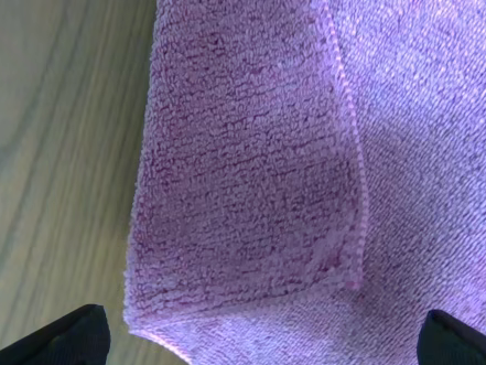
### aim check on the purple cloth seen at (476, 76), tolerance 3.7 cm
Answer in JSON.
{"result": false}

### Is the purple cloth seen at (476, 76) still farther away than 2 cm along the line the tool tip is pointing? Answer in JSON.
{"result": true}

